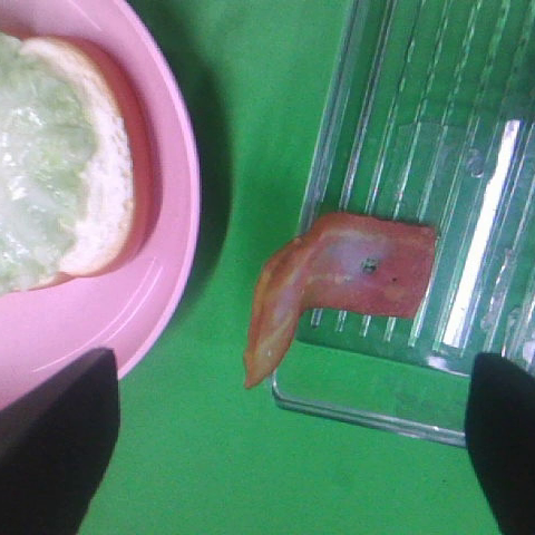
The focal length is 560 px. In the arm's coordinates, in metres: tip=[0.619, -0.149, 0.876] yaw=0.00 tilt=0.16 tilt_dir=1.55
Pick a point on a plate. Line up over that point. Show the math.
Plate: at (2, 344)
Where the gripper would land: (292, 308)
Error right in the image ≈ -0.125 m
Error up in the image ≈ -0.038 m
Image right, in the arm's axes = (cos(yaw), sin(yaw)) = (cos(0.00), sin(0.00)) = (1.000, 0.000)
Image up, in the arm's axes = (-sin(yaw), cos(yaw)) = (0.000, 1.000)
Move = error right · image right + error up · image up = -0.125 · (1.000, 0.000) + (-0.038) · (0.000, 1.000) = (-0.125, -0.038) m
Target = tip + move = (0.619, -0.149) + (-0.125, -0.038) = (0.494, -0.187) m
Length of the move = √((-0.125)² + (-0.038)²) = 0.131 m
Lined up to begin with (within 0.02 m)? 0.131 ≥ 0.02, so no
